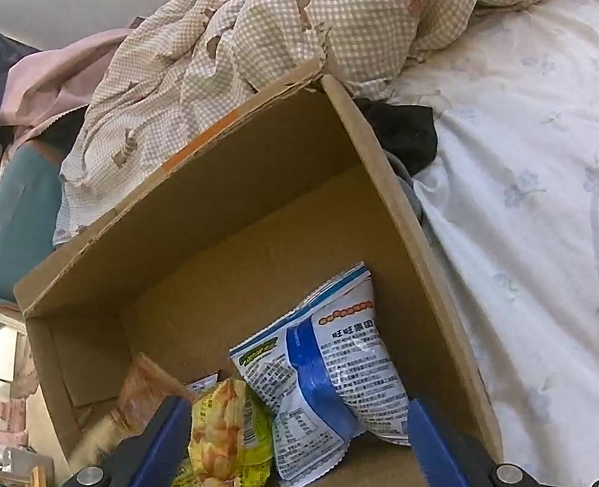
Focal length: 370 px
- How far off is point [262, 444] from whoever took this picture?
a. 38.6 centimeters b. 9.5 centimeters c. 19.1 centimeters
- c
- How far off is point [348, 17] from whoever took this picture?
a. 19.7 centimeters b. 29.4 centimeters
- b
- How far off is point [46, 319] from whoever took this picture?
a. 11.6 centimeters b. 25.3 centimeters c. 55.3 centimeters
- b
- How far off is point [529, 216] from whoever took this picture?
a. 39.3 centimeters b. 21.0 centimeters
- b
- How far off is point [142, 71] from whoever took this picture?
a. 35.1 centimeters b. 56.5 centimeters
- b
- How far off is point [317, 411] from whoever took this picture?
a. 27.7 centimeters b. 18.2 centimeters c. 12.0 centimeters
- b
